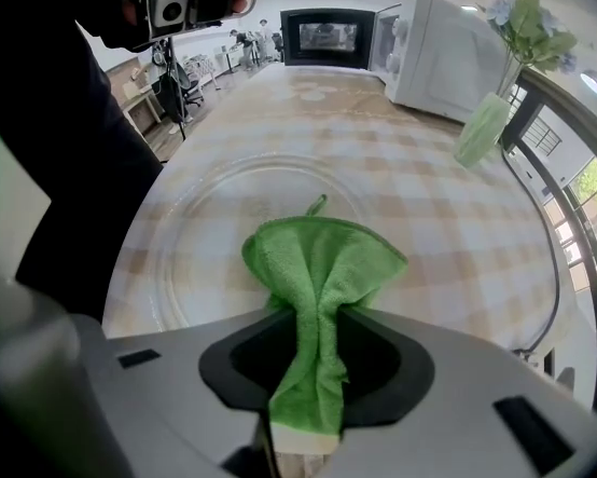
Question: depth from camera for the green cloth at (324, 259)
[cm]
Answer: 11.5 centimeters

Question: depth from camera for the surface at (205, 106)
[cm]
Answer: 233.5 centimeters

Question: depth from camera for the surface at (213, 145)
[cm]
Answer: 23.9 centimeters

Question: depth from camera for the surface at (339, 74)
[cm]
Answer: 40.2 centimeters

